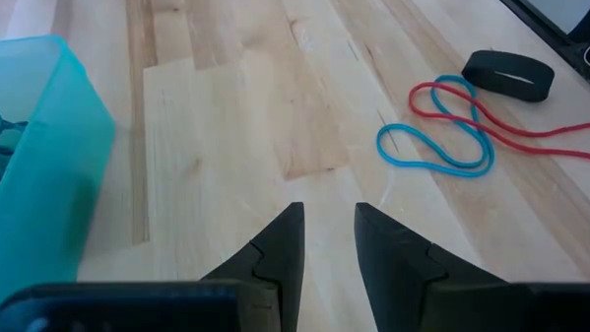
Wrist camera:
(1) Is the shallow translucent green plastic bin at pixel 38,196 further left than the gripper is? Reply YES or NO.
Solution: YES.
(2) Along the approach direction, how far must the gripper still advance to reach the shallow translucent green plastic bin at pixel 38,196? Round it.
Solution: 5 cm.
